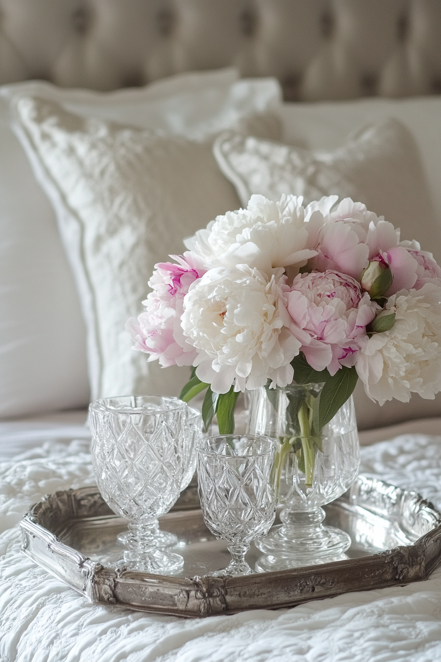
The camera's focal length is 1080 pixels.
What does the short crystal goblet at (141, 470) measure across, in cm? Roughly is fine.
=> 10 cm.
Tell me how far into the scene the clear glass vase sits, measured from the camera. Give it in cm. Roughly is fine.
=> 123 cm.
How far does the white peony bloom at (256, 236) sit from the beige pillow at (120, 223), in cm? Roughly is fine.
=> 69 cm.
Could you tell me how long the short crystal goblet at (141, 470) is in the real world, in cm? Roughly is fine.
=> 20 cm.
